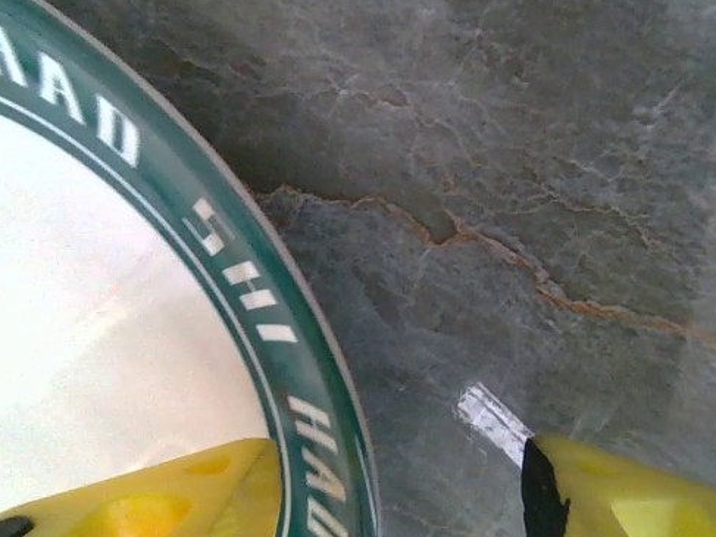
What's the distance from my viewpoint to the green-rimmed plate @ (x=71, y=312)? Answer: 11.3 centimetres.
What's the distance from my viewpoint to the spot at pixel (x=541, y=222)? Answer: 8.6 centimetres.
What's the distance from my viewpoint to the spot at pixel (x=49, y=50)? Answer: 8.0 centimetres.
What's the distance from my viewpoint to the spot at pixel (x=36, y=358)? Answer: 12.0 centimetres.
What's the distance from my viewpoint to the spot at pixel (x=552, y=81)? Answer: 7.8 centimetres.
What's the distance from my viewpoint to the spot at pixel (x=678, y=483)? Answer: 7.1 centimetres.
